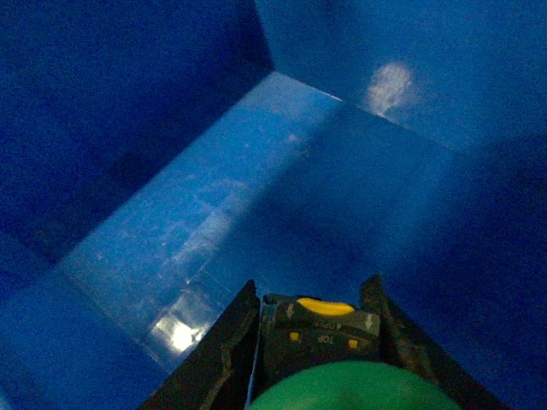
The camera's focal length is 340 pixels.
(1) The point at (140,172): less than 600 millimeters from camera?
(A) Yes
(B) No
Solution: A
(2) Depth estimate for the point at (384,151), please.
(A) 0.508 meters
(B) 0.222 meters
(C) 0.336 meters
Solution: C
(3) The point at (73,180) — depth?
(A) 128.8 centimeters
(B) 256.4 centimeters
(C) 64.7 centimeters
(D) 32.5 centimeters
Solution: D
